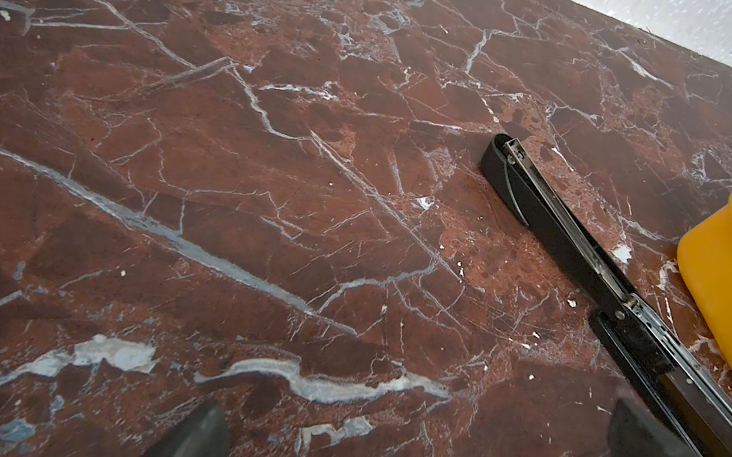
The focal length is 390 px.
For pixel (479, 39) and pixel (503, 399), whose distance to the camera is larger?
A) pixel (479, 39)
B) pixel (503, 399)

A

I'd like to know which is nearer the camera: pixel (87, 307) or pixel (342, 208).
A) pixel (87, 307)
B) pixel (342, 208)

A

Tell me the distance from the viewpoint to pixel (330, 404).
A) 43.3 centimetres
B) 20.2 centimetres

B

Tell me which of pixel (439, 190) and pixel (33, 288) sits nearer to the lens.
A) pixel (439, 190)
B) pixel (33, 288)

B

